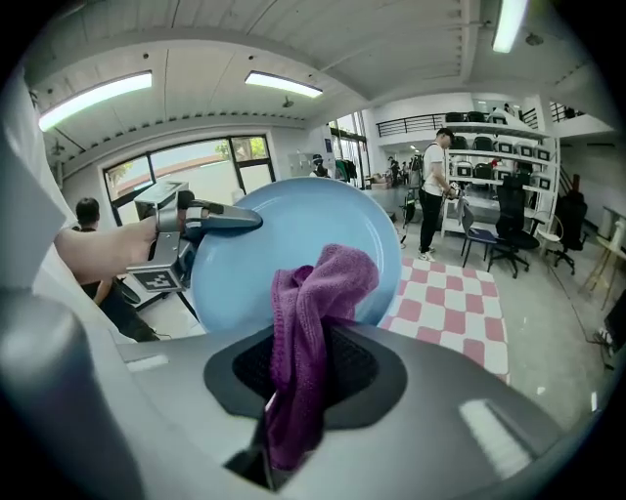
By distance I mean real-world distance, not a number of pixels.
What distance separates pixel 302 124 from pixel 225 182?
260.4cm

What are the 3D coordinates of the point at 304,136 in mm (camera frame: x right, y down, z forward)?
(-135, -3052, 3588)

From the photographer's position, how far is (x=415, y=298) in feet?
1.324

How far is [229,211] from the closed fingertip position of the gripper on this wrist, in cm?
17.6

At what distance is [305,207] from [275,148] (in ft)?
12.517

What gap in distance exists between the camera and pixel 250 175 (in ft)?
10.509

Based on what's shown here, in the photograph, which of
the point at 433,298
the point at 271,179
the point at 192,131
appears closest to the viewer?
the point at 433,298

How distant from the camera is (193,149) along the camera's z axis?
7.263 ft

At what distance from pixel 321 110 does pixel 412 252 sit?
12.565ft

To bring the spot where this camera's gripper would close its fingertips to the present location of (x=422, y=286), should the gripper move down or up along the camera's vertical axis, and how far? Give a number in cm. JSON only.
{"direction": "down", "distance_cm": 9.1}

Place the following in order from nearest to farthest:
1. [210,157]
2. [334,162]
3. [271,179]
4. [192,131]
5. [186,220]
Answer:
1. [186,220]
2. [192,131]
3. [210,157]
4. [271,179]
5. [334,162]

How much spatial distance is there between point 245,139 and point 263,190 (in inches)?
152.00

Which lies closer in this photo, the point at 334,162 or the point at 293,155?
the point at 293,155

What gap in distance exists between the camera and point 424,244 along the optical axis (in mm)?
1697

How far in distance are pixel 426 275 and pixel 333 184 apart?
0.528 meters

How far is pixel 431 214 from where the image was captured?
1.511 m

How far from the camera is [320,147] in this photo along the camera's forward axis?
399.1cm

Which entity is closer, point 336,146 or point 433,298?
point 433,298

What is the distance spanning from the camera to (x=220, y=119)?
2.135 metres

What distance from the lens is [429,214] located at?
1.524 metres

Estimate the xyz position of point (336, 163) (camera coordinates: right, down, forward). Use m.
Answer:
(0.902, -2.701, 4.478)

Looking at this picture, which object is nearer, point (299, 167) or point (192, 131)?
point (192, 131)

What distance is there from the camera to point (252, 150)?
308.8cm

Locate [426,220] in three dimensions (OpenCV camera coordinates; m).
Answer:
(1.491, -0.320, 1.582)

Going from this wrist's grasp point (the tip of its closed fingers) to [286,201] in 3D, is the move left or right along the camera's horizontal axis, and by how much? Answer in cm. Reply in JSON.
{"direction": "left", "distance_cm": 3.0}

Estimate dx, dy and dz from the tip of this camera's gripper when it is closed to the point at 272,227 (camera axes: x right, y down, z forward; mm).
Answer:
(-48, -80, 109)

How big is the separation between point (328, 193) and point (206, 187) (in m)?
3.397
